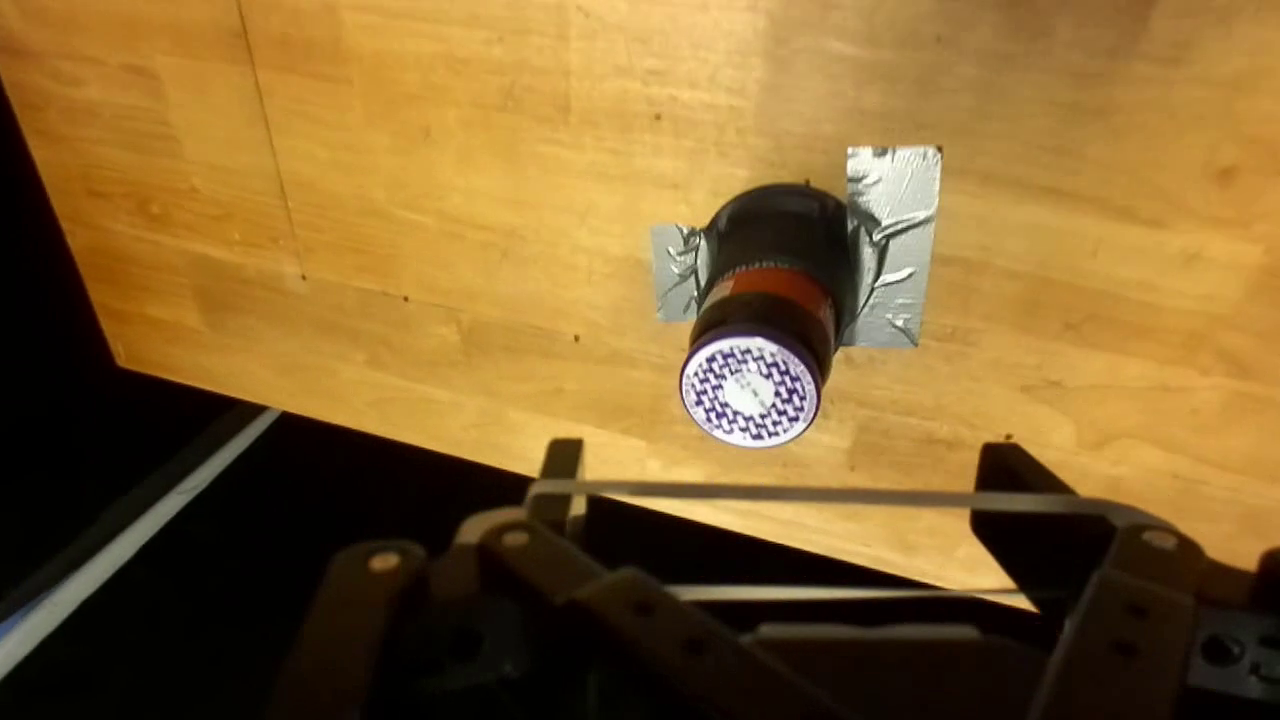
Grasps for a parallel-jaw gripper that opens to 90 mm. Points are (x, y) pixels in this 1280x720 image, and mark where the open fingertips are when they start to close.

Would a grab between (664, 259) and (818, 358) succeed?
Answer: No

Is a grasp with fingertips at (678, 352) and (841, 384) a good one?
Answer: Yes

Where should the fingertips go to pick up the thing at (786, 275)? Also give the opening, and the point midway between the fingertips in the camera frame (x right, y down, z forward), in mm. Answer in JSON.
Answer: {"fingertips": [[676, 315], [853, 365]], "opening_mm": 90, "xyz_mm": [59, -12, 362]}

